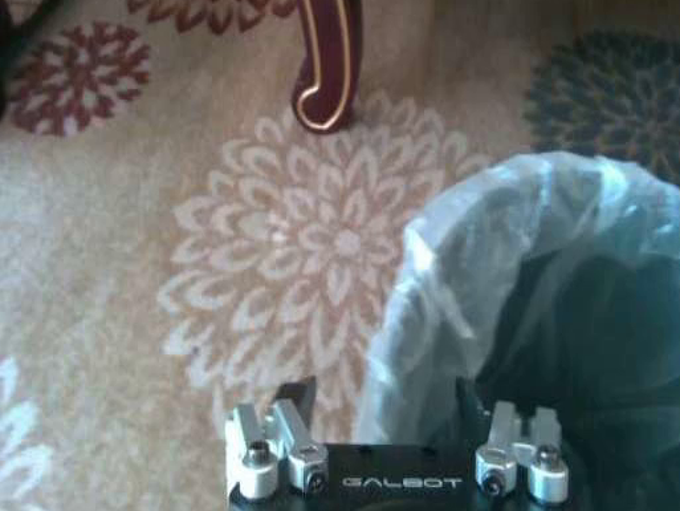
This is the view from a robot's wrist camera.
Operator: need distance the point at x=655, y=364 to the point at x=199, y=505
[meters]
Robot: approximately 0.386 m
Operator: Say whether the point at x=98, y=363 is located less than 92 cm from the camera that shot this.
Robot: yes
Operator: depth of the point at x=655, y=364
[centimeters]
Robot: approximately 23.0 cm
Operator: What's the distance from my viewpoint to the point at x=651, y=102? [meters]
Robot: approximately 0.617 m
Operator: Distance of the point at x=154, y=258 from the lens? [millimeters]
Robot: approximately 547 mm
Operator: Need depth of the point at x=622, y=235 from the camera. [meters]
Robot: approximately 0.217 m
